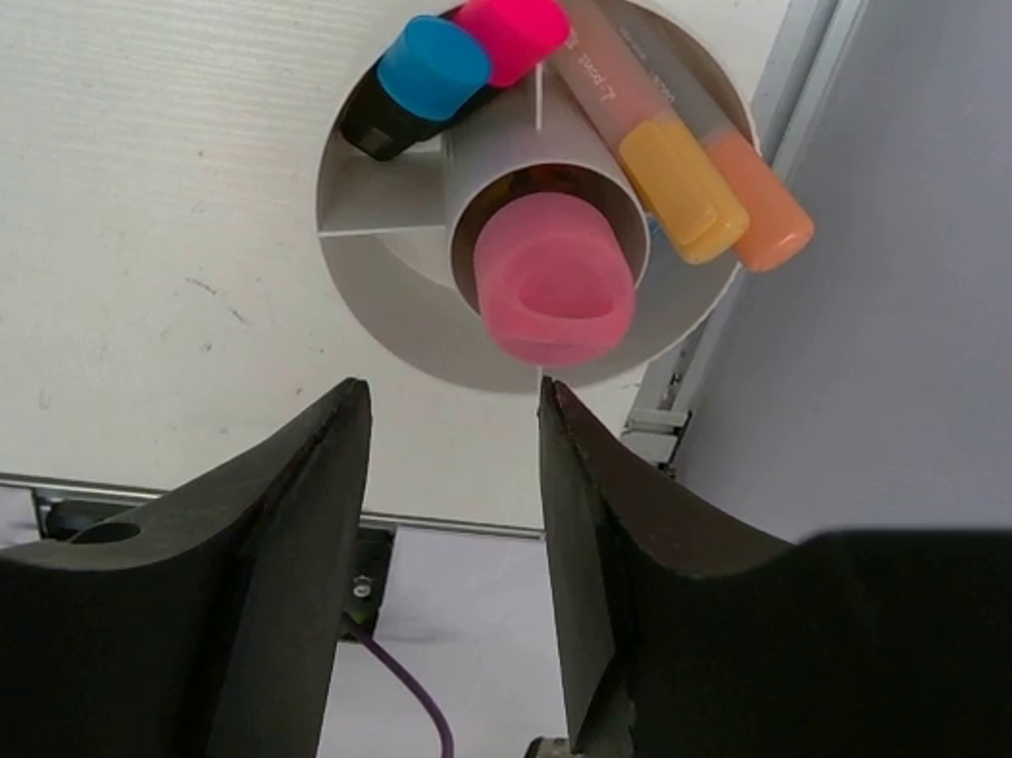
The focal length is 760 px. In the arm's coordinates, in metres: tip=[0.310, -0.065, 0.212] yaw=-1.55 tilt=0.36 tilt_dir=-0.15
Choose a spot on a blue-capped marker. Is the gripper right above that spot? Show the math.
Blue-capped marker: pixel (435, 64)
Where the gripper would land: (446, 215)
Gap right in the picture ~ -0.002 m
Gap up in the picture ~ 0.045 m
Picture right, in the arm's axes = (cos(yaw), sin(yaw)) = (cos(-1.55), sin(-1.55)) = (0.021, -1.000)
Picture up, in the arm's axes = (-sin(yaw), cos(yaw)) = (1.000, 0.021)
Move = gap right * picture right + gap up * picture up = -0.002 * (0.021, -1.000) + 0.045 * (1.000, 0.021) = (0.045, 0.003) m
New position = tip + move = (0.310, -0.065) + (0.045, 0.003) = (0.355, -0.062) m
Length of the move = sqrt(0.045**2 + 0.003**2) = 0.045 m
Lined up (within 0.02 m)? 0.045 >= 0.02, so no
